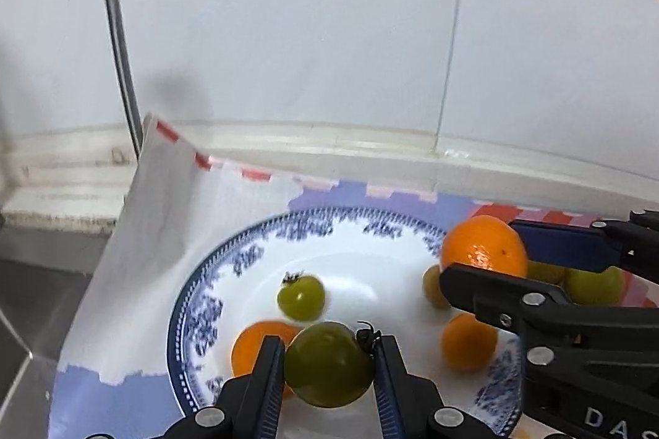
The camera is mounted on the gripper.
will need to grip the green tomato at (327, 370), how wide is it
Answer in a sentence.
Side to side, the width of the green tomato at (327, 370) is about 0.025 metres.
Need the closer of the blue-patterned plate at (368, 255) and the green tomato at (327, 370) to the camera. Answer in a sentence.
Measured from the camera, the closer of the blue-patterned plate at (368, 255) and the green tomato at (327, 370) is the green tomato.
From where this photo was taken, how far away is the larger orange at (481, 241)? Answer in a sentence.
The larger orange at (481, 241) lies at roughly 0.148 metres from the camera.
